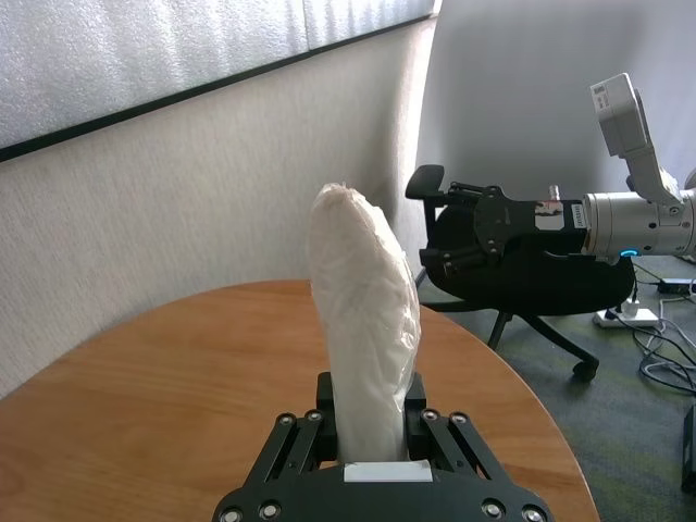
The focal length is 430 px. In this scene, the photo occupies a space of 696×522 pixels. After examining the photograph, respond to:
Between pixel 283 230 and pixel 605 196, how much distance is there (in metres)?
0.621

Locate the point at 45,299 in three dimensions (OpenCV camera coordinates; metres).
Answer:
(-0.345, 0.040, 0.490)

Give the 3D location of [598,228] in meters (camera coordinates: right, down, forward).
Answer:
(0.224, -0.032, 0.371)

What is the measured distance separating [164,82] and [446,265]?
424mm

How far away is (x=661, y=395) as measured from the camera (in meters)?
1.305

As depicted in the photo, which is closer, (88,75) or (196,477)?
(196,477)

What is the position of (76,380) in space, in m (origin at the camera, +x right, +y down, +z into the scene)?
(-0.305, 0.132, 0.485)

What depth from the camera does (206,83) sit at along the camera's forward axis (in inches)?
23.51

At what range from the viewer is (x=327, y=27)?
82.8cm

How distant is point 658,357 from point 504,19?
47.06 inches

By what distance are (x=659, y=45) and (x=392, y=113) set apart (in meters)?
0.655

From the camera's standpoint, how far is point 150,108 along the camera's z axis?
527mm

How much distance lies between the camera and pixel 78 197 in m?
0.499

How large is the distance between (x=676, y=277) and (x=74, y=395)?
84.79 inches

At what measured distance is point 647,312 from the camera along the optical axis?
5.155ft

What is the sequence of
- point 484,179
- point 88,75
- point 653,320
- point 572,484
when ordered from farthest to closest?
point 653,320
point 484,179
point 88,75
point 572,484

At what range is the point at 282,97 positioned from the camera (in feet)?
2.581

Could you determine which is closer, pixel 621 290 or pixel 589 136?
pixel 621 290

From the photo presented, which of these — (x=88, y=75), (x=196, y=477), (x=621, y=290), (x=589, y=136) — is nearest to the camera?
(x=196, y=477)

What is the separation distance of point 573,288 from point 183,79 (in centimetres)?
95.5

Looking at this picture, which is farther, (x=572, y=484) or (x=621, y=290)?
(x=621, y=290)

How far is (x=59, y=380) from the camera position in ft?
1.598

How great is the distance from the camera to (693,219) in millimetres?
344
